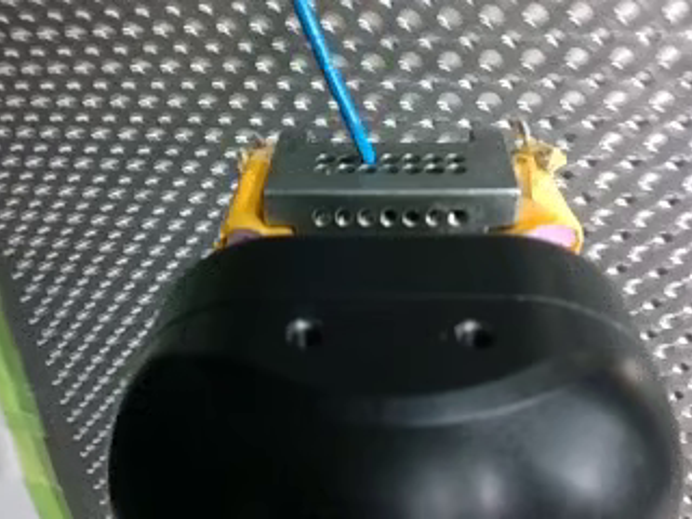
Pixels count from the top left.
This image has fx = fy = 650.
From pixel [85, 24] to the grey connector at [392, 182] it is 32.5 centimetres.
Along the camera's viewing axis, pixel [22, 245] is 48.5 centimetres out.
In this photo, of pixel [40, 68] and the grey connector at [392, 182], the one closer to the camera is the grey connector at [392, 182].
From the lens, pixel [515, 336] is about 7.7 centimetres away.
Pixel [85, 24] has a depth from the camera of 37.9 centimetres.
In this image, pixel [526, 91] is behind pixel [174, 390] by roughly 23.9 centimetres.
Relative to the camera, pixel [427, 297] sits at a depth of 8.4 centimetres.
